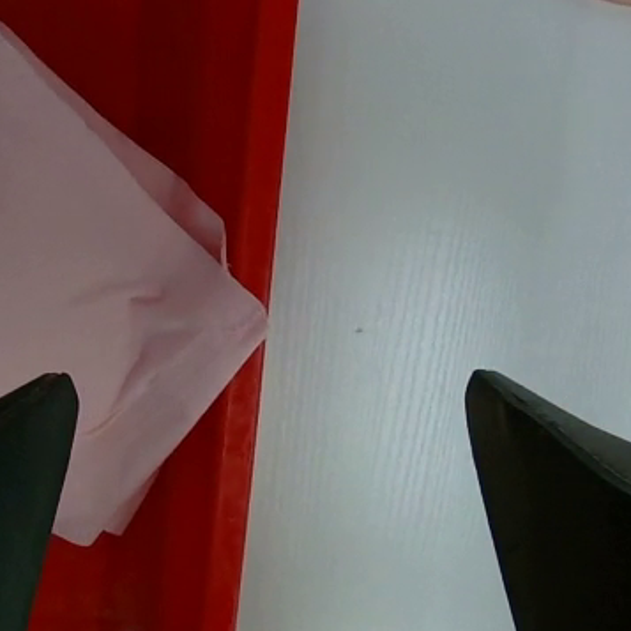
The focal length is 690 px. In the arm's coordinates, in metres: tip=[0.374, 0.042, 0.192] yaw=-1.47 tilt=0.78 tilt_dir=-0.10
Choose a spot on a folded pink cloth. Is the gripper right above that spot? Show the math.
Folded pink cloth: pixel (27, 248)
Where the gripper would land: (223, 330)
Offset right in the image ~ -0.063 m
Offset up in the image ~ 0.029 m
Image right, in the arm's axes = (cos(yaw), sin(yaw)) = (cos(-1.47), sin(-1.47)) = (0.101, -0.995)
Image up, in the arm's axes = (-sin(yaw), cos(yaw)) = (0.995, 0.101)
Move = offset right * image right + offset up * image up = -0.063 * (0.101, -0.995) + 0.029 * (0.995, 0.101) = (0.022, 0.066) m
Target = tip + move = (0.374, 0.042) + (0.022, 0.066) = (0.396, 0.108) m
Distance to move = sqrt(0.022**2 + 0.066**2) = 0.070 m
Lined up (within 0.02 m)? 0.070 >= 0.02, so no
